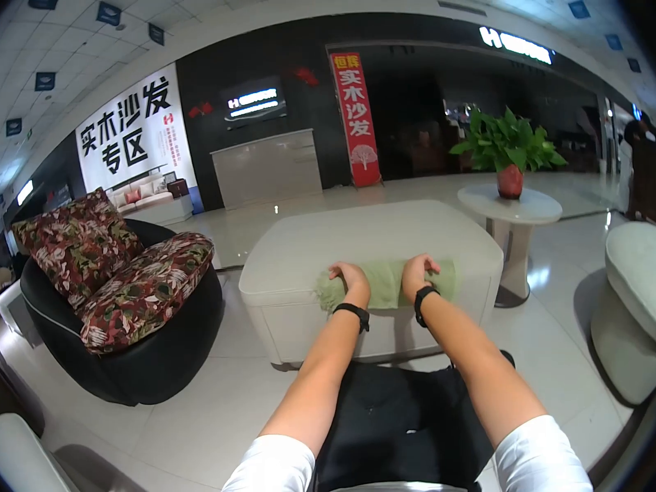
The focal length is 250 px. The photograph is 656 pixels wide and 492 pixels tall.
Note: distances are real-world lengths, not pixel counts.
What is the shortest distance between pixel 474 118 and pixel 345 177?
275.5 centimetres

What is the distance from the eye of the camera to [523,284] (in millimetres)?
945

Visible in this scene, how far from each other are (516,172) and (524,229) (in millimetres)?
269

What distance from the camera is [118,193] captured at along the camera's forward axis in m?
4.557

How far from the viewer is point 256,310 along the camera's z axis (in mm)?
690

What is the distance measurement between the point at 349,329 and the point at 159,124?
5.287m

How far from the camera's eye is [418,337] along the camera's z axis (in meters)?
0.712

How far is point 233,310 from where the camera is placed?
1.266 m

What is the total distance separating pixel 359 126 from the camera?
347.7 centimetres

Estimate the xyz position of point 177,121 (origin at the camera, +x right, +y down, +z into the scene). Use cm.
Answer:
(-286.8, -242.4, 378.5)

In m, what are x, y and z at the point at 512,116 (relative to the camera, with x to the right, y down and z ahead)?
(0.821, -0.561, 0.772)

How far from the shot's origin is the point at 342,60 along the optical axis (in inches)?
123.77

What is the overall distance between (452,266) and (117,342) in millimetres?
1046

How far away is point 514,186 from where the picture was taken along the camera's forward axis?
0.891 m

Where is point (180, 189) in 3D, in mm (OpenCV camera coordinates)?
(-2784, -1074, 4095)

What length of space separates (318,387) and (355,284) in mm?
265

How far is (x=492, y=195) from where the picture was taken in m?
0.976
